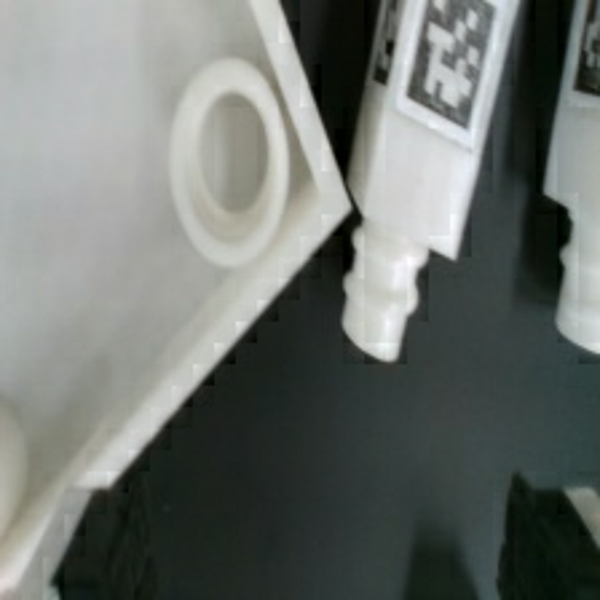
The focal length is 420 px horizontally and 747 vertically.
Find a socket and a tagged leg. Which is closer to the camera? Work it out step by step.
Socket: at (229, 162), depth ≈ 14.4 cm
Tagged leg: at (421, 162), depth ≈ 11.8 cm
Compare the depths: 11.8 < 14.4
Closer to the camera: tagged leg
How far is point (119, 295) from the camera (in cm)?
15.2
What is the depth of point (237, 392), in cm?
16.2
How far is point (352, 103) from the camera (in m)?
0.15
